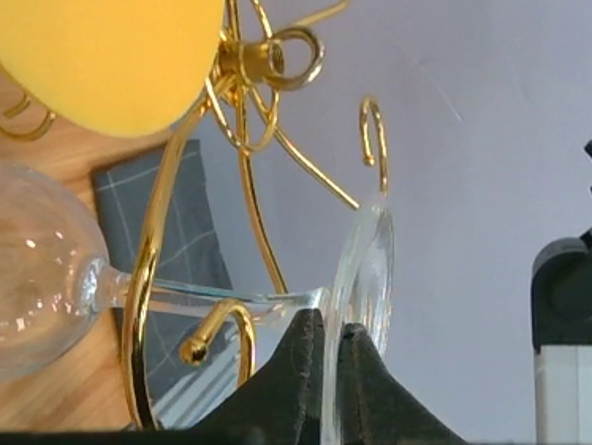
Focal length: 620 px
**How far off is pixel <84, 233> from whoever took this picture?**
0.179 meters

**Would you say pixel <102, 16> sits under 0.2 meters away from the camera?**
Yep

